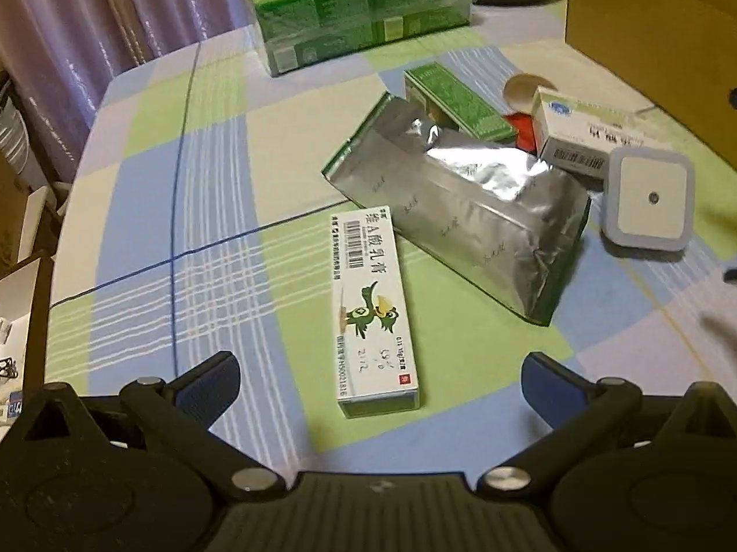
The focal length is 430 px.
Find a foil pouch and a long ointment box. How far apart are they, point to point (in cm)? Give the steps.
Foil pouch: at (465, 208), depth: about 24.4 cm
Long ointment box: at (375, 310), depth: about 22.0 cm
Offset in the image plane: about 7.5 cm
Depth offset = 24.4 - 22.0 = 2.4 cm
Distance = sqrt(offset in the image plane^2 + depth offset^2) = sqrt(7.5^2 + 2.4^2) = 7.9 cm
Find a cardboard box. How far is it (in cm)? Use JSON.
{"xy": [679, 50], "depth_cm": 29.9}
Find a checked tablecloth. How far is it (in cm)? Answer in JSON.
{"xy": [146, 208], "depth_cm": 34.3}
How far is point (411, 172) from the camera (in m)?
0.262
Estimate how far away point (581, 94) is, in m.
0.383
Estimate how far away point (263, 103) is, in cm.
42.3
